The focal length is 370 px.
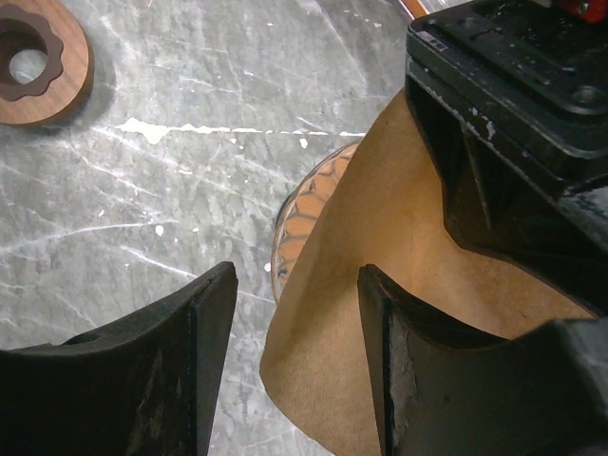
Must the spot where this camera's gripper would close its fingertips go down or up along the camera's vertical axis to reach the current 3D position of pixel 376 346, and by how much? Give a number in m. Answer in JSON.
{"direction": "down", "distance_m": 0.020}

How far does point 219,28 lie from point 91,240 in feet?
0.670

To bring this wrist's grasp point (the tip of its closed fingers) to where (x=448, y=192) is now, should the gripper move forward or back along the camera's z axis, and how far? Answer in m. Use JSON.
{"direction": "back", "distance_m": 0.026}

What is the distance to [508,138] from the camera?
65 mm

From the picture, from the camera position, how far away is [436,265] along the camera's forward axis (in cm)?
15.1

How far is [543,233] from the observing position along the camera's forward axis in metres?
0.087

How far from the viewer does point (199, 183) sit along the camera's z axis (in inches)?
12.28

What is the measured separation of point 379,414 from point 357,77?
29.5cm

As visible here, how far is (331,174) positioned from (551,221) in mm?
113

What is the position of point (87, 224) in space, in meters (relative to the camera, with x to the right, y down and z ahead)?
(-0.179, 0.000, 0.297)

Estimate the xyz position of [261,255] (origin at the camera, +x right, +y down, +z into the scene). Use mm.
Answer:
(-43, 26, 322)

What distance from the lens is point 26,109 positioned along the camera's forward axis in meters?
0.264

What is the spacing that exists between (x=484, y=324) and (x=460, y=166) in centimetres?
6.7

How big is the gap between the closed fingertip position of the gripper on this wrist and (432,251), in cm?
5.3

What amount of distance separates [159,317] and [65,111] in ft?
0.846

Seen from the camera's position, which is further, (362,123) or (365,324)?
(362,123)

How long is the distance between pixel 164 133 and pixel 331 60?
157 millimetres

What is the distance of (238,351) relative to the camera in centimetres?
32.0

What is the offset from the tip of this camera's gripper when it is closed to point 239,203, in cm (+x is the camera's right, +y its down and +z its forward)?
(-5.7, -3.5, 16.9)

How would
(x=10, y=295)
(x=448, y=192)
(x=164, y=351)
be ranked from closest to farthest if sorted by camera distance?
(x=164, y=351) < (x=448, y=192) < (x=10, y=295)

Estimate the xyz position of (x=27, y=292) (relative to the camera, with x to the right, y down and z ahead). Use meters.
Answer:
(-0.223, 0.052, 0.290)

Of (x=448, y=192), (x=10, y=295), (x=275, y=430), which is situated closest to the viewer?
(x=448, y=192)

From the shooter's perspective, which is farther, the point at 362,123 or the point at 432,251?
the point at 362,123

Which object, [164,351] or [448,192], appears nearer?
[164,351]

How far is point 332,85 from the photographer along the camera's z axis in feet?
1.086

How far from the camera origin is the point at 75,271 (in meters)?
0.296

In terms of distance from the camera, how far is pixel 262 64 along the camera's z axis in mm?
320
